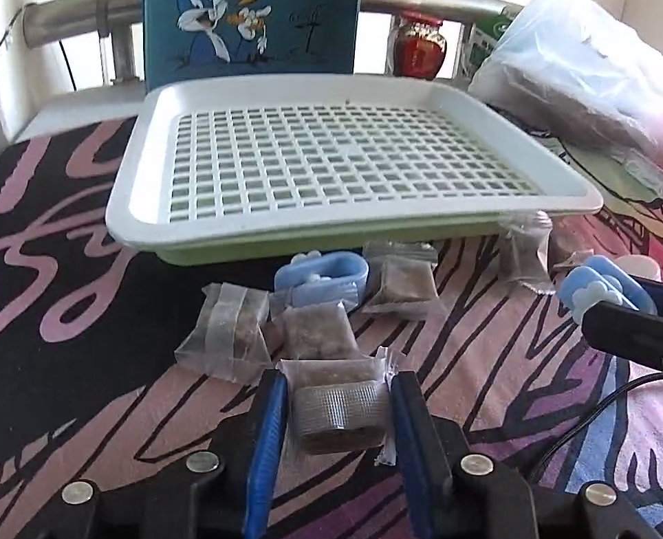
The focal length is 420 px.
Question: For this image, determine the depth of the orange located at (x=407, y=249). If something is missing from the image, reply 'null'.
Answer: null

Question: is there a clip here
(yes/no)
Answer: Yes.

